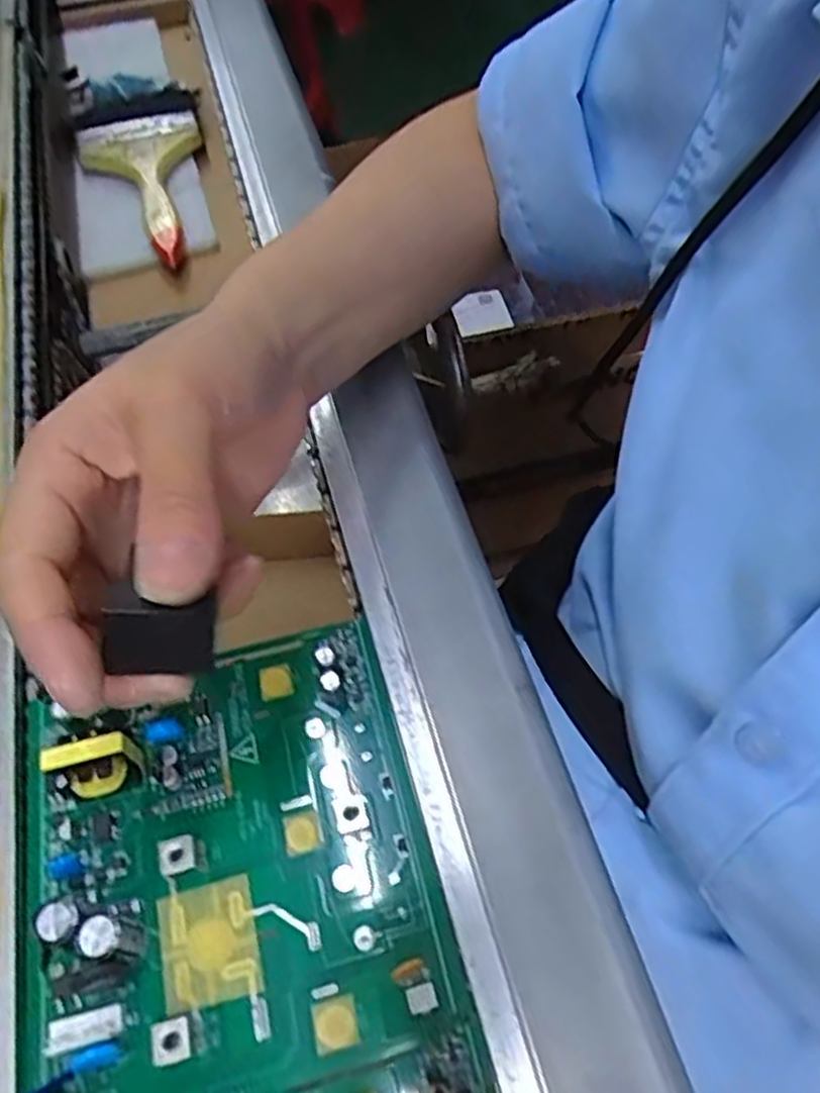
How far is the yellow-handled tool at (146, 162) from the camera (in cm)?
58.0
